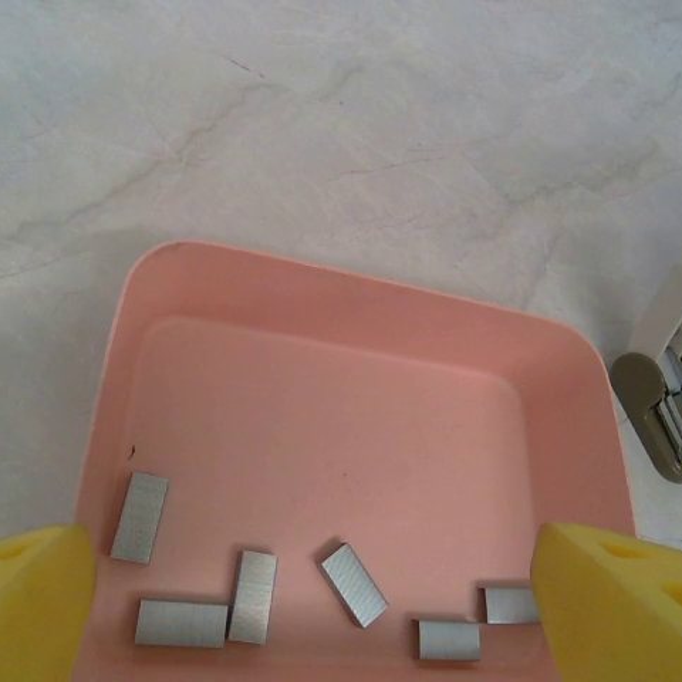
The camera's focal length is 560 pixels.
Would the hand remain short of the salmon-pink tray at (331, 306) following a 7 cm forward move along its axis? Reply YES or NO.
Answer:
YES
Determine the left-right offset of the salmon-pink tray at (331, 306) from the fingertips. Tell me briefly.
Answer:
From here, 0.8 cm right.
